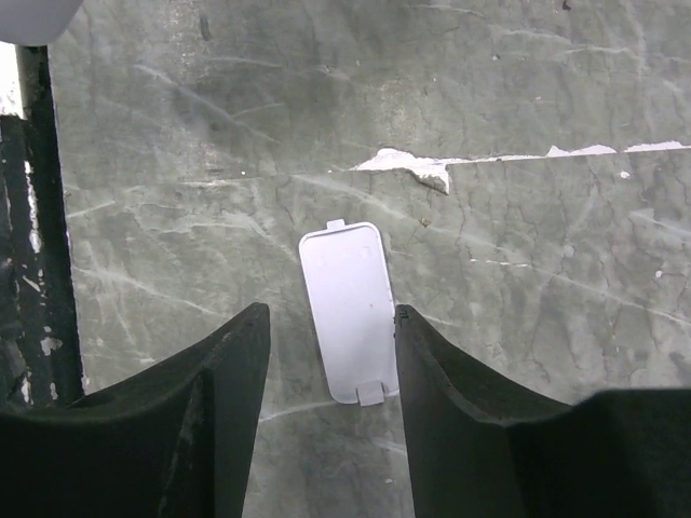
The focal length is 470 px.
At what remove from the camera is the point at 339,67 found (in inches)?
6.15

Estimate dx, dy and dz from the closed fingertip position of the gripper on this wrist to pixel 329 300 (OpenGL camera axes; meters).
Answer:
(0.000, 0.004, -0.013)

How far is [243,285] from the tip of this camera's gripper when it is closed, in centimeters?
3.5

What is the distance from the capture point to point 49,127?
0.526 ft

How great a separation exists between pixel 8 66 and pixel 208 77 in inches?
2.72

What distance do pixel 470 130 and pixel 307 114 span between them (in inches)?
2.17

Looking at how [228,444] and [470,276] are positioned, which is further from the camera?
[470,276]

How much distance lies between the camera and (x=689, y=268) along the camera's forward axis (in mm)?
159

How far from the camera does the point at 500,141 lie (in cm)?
15.7

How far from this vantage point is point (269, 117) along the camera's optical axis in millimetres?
158

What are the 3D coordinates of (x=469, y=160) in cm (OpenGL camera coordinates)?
(4.2, 3.3, -15.8)

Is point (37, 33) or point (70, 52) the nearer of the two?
point (37, 33)

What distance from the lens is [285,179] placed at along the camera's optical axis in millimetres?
160

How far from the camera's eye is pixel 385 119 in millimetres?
157

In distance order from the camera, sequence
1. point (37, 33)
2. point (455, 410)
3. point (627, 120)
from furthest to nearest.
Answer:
point (627, 120) → point (37, 33) → point (455, 410)

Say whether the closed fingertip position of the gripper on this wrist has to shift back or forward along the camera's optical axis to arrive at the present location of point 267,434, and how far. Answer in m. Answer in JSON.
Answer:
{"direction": "forward", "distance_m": 0.018}

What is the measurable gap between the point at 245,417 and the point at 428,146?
0.335ft

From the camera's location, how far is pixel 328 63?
0.156 metres

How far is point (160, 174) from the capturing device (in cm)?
16.1

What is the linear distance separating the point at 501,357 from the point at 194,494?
11.6cm

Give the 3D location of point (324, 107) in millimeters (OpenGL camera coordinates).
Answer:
(-7, 51, -157)

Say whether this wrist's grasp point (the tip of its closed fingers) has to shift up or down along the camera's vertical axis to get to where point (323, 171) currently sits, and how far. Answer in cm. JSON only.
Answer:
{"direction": "up", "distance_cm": 4.8}

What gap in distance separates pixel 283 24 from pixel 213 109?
1.45 inches

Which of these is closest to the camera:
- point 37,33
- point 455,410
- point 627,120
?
point 455,410

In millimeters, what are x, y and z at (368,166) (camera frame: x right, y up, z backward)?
(8, 31, -159)

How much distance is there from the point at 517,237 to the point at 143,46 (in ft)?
0.468
